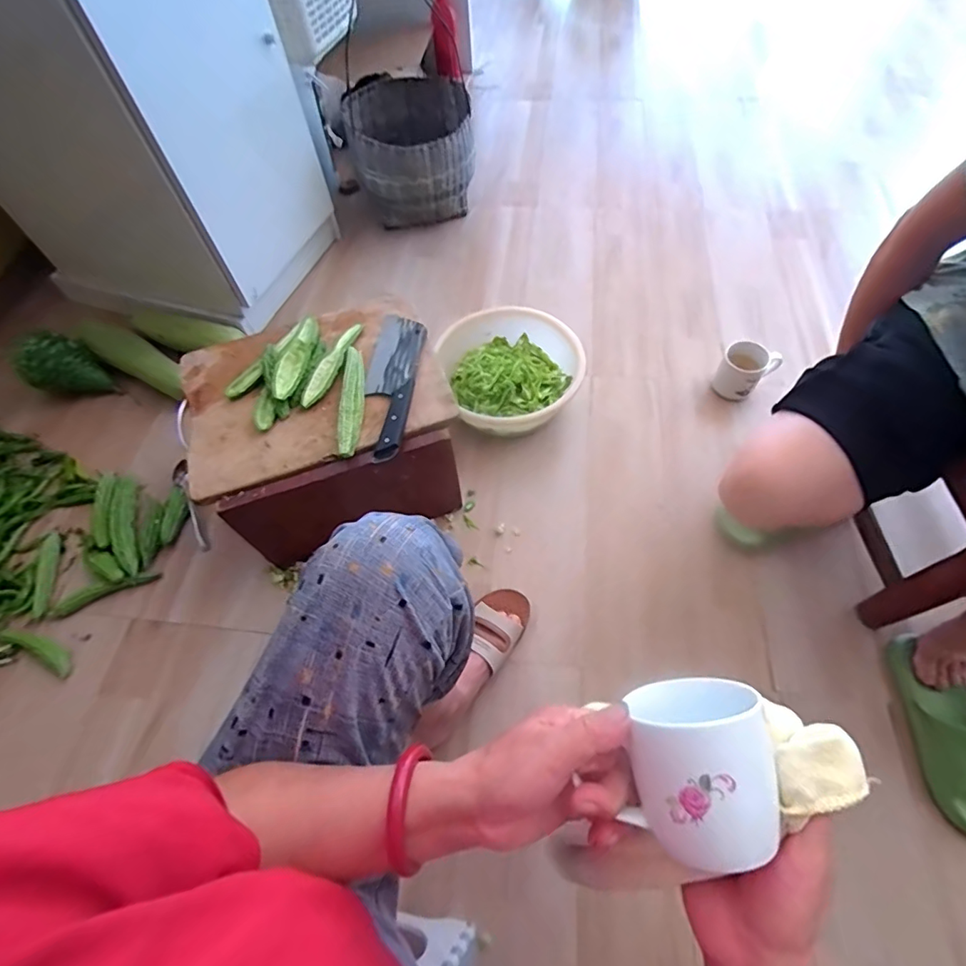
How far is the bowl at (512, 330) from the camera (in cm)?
103.6
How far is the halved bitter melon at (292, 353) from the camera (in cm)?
80.4
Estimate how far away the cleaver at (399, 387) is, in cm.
78.5
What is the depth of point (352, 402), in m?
0.761
